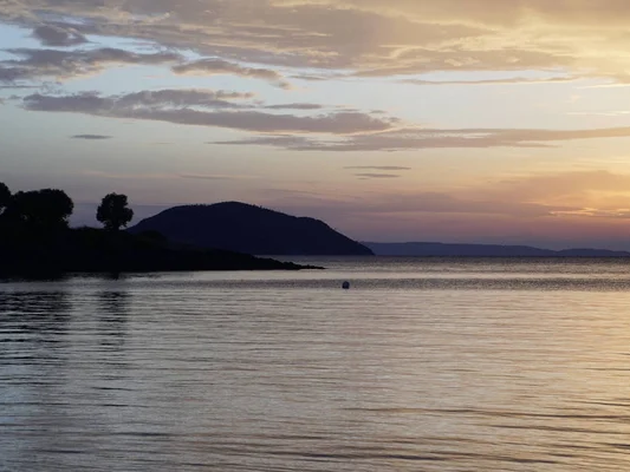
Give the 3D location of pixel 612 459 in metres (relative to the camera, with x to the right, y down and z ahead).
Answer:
(6.44, 4.84, 19.18)

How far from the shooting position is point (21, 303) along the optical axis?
73629 millimetres

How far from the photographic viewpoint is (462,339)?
148 ft

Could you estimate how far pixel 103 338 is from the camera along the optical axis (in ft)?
149

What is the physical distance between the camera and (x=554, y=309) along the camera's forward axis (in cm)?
7154

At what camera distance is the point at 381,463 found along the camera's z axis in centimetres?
1871

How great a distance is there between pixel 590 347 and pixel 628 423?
737 inches

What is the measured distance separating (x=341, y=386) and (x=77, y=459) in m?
11.6

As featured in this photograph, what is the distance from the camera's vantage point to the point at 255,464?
61.0 ft

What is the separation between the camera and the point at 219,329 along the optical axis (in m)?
51.0

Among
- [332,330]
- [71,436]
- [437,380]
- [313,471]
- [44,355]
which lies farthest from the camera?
[332,330]

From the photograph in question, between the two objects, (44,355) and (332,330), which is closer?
(44,355)

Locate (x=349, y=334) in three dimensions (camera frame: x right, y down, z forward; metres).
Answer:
(1.84, 5.30, 47.91)

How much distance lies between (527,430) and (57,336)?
29.9 metres

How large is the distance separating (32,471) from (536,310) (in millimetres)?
57245

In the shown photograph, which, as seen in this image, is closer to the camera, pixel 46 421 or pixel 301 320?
pixel 46 421

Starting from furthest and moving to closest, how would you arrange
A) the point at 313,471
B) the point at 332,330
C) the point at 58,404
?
1. the point at 332,330
2. the point at 58,404
3. the point at 313,471

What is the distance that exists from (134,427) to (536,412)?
426 inches

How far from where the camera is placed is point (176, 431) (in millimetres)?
21814

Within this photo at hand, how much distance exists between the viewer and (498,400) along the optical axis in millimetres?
26313

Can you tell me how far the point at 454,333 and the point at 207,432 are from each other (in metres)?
28.8

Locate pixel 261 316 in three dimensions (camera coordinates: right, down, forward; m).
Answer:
(-3.68, 5.61, 61.89)

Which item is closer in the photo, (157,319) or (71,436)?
(71,436)
